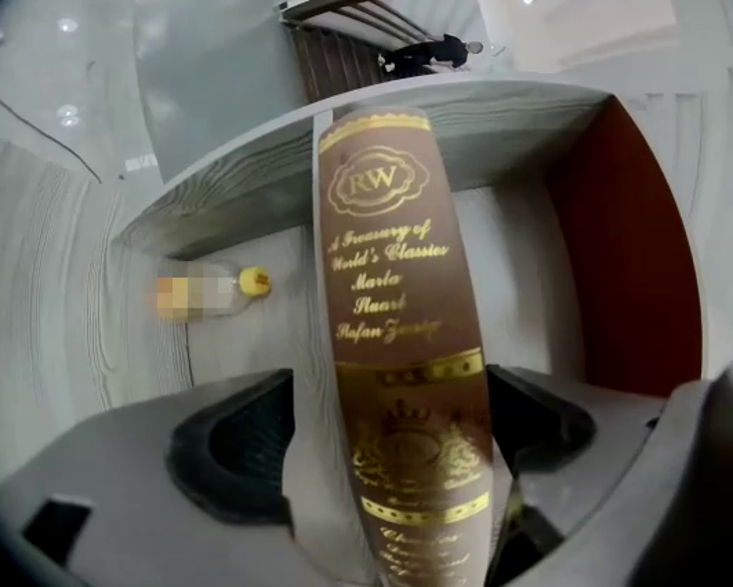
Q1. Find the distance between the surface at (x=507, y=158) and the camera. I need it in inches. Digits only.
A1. 5.5

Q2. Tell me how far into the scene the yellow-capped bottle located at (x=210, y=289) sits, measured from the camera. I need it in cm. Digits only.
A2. 21.0

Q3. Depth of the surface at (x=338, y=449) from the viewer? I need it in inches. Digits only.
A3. 8.0

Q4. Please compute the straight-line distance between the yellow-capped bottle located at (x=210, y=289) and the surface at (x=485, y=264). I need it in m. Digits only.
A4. 0.301

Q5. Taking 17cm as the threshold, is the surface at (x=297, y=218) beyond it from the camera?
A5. yes

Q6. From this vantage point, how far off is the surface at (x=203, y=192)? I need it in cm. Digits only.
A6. 14.3

